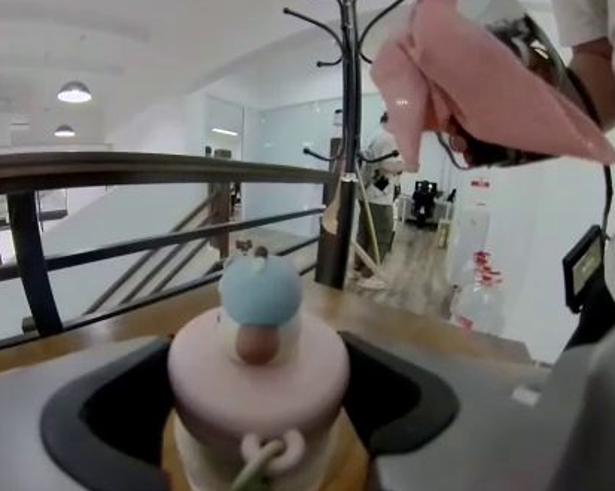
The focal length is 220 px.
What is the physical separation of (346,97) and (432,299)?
2167 mm

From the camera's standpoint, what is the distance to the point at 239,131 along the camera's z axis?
12.368 ft

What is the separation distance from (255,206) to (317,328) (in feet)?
14.651

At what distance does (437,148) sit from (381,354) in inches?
243.03

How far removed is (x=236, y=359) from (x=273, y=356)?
0.050 feet

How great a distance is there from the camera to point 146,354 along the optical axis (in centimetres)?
7.1

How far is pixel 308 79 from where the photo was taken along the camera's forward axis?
10.644 feet

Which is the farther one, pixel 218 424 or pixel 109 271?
pixel 109 271

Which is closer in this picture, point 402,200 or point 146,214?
point 146,214

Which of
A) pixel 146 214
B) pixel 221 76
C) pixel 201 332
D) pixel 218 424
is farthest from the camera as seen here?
pixel 221 76

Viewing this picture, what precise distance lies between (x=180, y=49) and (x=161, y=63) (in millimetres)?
600

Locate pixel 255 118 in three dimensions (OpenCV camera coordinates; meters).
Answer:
(-0.920, -2.473, 3.857)

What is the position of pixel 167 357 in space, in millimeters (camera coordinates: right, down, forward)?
(-61, 54, 84)

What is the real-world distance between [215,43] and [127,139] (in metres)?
3.416

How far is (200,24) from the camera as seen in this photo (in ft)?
5.901

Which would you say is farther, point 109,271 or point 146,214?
point 146,214

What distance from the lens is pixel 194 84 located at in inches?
84.78

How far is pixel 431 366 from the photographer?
0.079 metres

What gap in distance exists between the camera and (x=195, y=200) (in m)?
2.187

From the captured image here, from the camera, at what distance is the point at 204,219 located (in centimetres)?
229.0

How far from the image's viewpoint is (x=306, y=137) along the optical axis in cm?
364.0

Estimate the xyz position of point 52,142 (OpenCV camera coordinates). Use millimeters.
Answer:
(-6205, -2588, 2960)

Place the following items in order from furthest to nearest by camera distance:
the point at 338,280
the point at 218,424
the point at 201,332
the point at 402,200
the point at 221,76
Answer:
the point at 402,200 → the point at 221,76 → the point at 338,280 → the point at 201,332 → the point at 218,424
